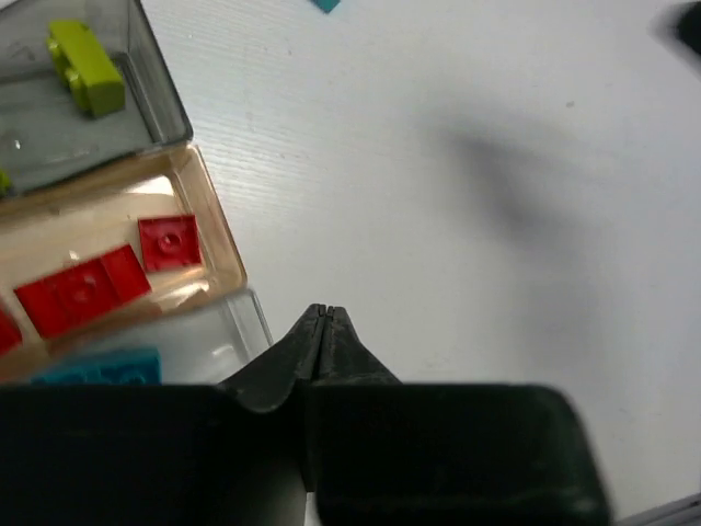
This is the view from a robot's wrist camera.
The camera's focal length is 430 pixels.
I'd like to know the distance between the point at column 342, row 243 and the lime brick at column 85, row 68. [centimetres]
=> Roughly 19.3 centimetres in a straight line.
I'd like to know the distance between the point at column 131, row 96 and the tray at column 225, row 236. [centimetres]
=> Roughly 11.2 centimetres in a straight line.
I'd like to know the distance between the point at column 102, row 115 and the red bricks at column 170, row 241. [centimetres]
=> Roughly 8.2 centimetres in a straight line.
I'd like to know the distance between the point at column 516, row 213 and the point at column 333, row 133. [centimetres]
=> Roughly 20.6 centimetres in a straight line.
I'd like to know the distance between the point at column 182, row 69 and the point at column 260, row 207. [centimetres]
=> Roughly 9.9 centimetres in a straight line.
